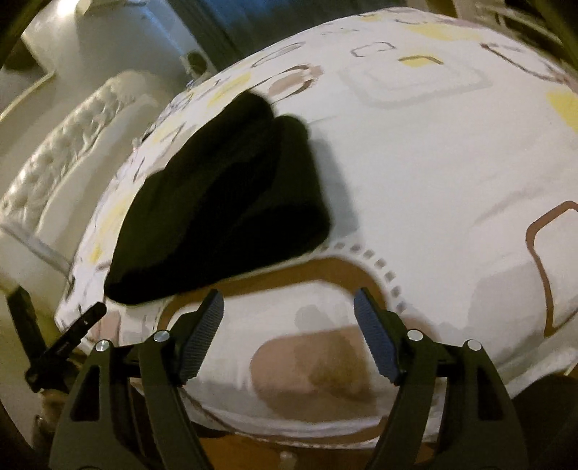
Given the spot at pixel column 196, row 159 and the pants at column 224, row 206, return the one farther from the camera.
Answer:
The spot at pixel column 196, row 159
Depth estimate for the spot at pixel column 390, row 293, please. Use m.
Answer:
0.124 metres
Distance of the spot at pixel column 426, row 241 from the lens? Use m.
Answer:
0.129 metres
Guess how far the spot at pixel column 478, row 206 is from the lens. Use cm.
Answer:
11.8 centimetres
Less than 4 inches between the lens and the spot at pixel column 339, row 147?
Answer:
No
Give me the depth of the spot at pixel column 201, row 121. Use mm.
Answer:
559 millimetres
